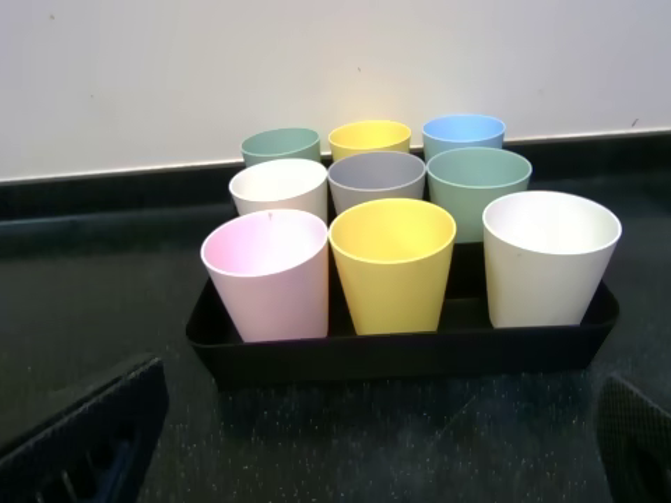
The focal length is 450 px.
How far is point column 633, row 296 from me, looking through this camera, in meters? 0.341 m.
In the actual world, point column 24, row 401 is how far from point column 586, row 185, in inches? I get 21.9 in.
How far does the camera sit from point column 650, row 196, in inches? About 18.3 in from the camera.
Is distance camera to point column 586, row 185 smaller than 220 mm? no
